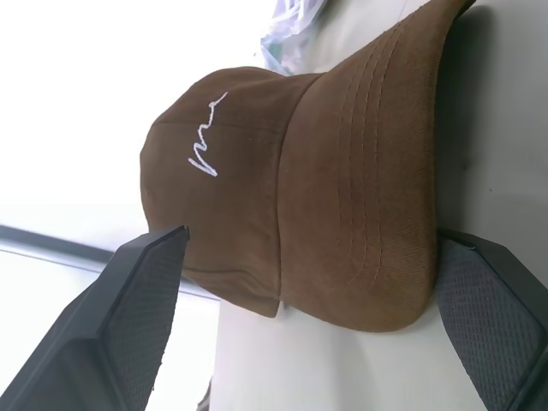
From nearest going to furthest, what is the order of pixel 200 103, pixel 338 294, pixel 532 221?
pixel 532 221 → pixel 338 294 → pixel 200 103

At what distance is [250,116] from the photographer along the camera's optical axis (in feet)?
0.546

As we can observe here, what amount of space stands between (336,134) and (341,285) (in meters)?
0.053

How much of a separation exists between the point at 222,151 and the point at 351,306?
0.098 metres

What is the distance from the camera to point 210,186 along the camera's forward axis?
0.588ft

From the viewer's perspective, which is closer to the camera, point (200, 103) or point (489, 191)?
point (489, 191)

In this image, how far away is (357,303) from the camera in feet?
0.385

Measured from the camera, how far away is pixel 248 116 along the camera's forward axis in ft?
0.547

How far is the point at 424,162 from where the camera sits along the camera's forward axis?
0.089 metres

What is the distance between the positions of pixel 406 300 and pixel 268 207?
0.263 ft

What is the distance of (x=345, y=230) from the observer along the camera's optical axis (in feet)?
0.375

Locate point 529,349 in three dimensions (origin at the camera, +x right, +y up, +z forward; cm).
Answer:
(4.6, -2.6, 6.0)

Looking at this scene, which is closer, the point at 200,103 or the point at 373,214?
the point at 373,214

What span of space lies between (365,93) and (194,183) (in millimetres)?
108

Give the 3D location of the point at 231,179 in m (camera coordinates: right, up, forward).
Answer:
(-0.021, 0.014, 0.172)

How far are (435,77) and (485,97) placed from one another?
2.7cm

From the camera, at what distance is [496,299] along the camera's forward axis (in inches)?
2.72

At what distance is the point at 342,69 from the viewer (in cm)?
12.9

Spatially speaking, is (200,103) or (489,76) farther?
(200,103)

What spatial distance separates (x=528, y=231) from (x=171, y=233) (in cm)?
9.5

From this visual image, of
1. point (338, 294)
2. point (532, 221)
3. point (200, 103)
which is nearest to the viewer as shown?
point (532, 221)

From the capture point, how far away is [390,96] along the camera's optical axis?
9.7 cm

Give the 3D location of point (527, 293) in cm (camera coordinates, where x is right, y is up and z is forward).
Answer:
(4.9, -1.7, 6.4)
